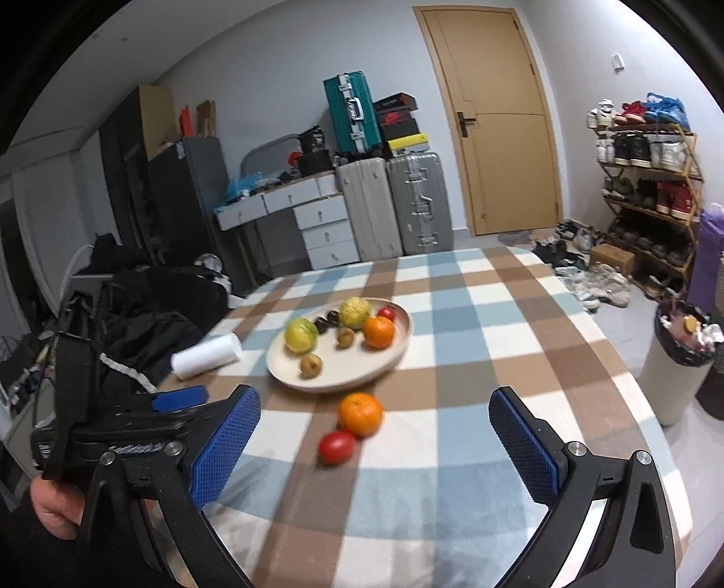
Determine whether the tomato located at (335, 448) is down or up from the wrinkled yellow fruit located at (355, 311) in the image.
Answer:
down
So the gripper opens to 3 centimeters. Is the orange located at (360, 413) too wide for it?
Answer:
yes
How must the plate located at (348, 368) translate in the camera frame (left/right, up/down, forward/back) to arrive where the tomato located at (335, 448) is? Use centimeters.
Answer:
0 centimeters left / 4 centimeters down / 12 centimeters back
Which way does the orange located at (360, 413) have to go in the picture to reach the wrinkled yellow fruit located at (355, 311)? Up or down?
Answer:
up
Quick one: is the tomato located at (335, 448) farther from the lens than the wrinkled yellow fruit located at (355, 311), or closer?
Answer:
closer
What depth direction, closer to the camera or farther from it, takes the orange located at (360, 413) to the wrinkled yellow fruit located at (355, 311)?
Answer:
farther
